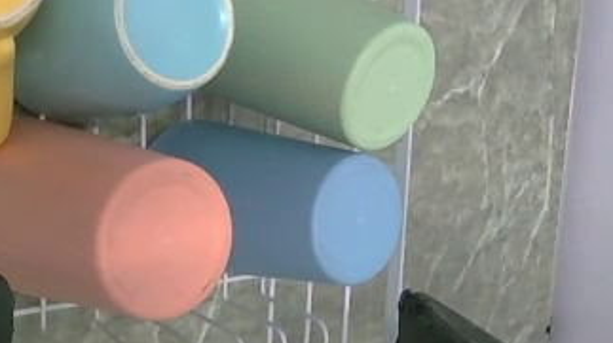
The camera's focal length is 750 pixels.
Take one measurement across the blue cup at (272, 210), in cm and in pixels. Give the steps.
True size: about 6.6 cm
Edges: (261, 275), (286, 139)
Size in the image = sqrt((286 - 261)^2 + (275 - 139)^2) = 138 px
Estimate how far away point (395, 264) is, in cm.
61.5
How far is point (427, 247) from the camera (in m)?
0.644
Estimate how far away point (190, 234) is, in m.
0.277
